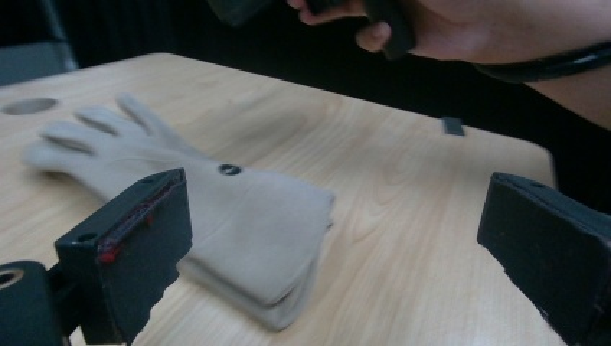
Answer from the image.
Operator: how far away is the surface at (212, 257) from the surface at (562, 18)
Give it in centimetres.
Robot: 25.6 centimetres
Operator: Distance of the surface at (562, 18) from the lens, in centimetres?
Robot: 19.0 centimetres
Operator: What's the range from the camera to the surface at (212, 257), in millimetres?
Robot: 183 millimetres
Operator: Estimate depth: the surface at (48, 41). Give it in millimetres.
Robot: 1298 millimetres
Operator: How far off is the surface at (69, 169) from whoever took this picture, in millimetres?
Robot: 224 millimetres
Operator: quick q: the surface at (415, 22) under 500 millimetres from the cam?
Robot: yes
